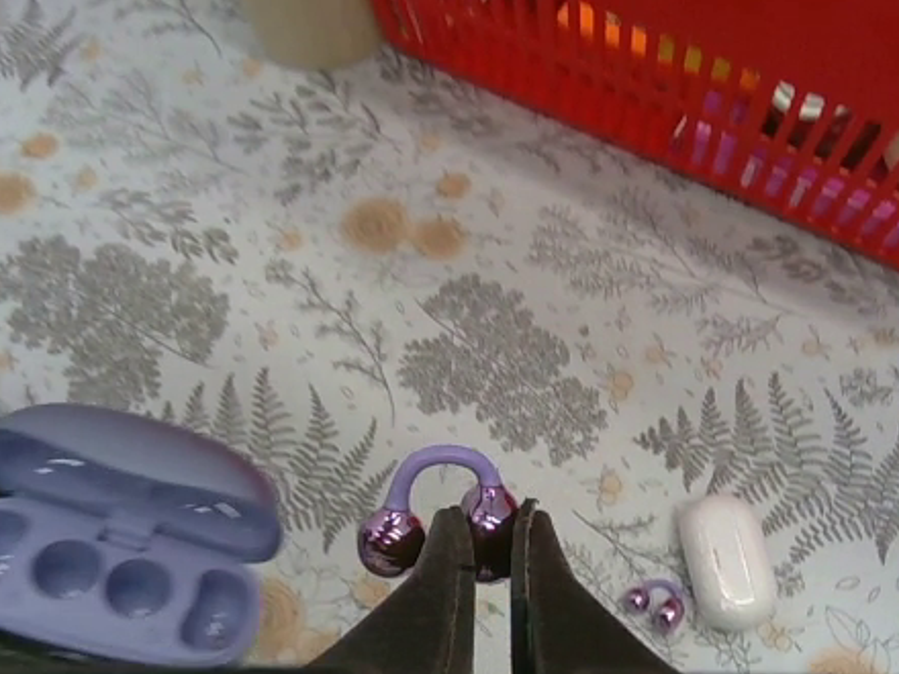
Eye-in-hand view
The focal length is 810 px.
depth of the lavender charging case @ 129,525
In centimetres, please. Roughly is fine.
approximately 17 centimetres

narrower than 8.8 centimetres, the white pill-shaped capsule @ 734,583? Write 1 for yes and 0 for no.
1

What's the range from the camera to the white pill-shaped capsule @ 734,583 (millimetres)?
approximately 383 millimetres

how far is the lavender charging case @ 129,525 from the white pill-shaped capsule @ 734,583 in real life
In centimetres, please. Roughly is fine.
approximately 29 centimetres

